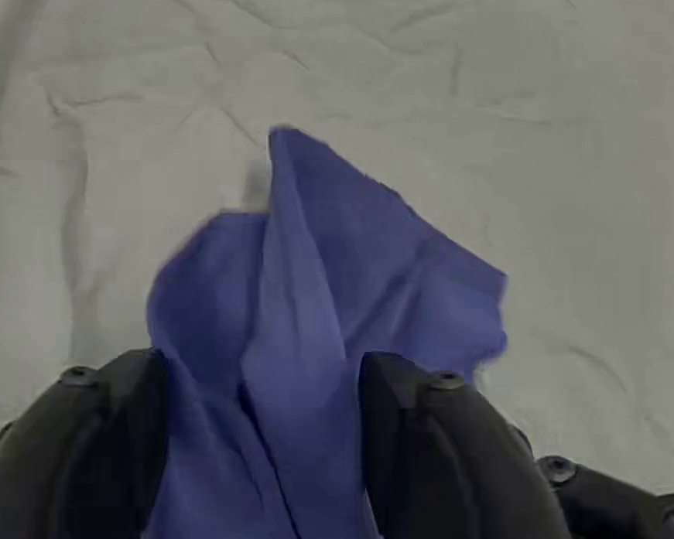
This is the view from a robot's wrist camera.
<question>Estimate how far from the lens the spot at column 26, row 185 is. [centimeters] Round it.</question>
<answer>Its depth is about 14 cm.</answer>
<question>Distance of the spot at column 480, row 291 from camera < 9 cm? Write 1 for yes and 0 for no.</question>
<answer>0</answer>
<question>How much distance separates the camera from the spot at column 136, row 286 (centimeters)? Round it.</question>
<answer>Maybe 14 cm.</answer>
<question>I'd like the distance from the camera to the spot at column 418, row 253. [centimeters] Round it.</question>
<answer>Roughly 16 cm.</answer>
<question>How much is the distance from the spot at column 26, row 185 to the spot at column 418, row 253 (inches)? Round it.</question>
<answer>It's about 6 in.</answer>
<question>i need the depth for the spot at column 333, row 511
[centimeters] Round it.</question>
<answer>11 cm or so.</answer>
